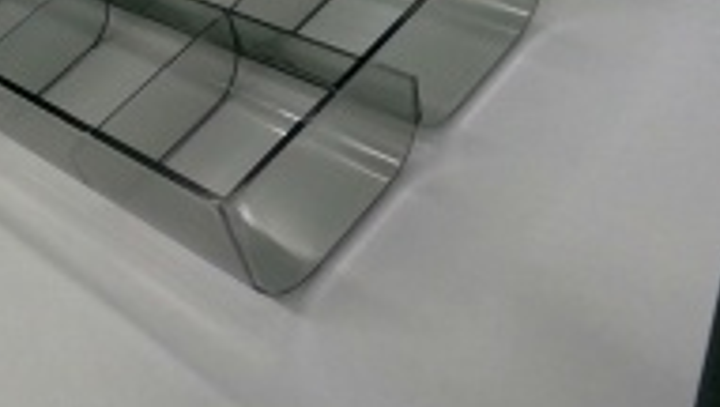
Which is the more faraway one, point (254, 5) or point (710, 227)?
point (254, 5)
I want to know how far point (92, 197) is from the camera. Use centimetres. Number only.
22.3
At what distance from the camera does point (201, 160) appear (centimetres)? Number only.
22.3
